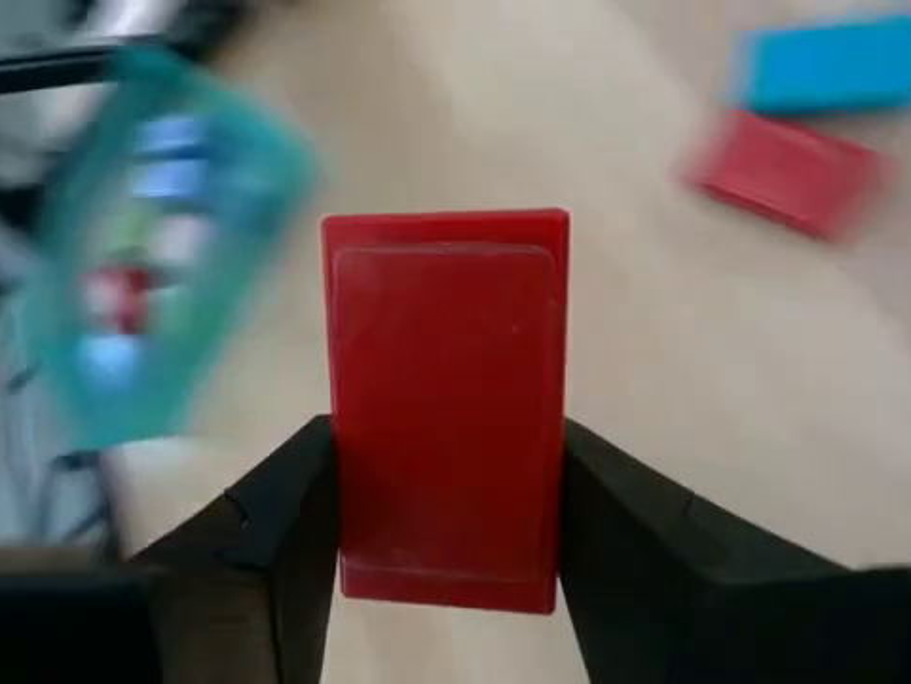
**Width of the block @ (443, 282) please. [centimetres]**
approximately 3.2 cm

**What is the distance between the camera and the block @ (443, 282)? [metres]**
approximately 0.085 m

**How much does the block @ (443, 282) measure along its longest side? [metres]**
approximately 0.058 m

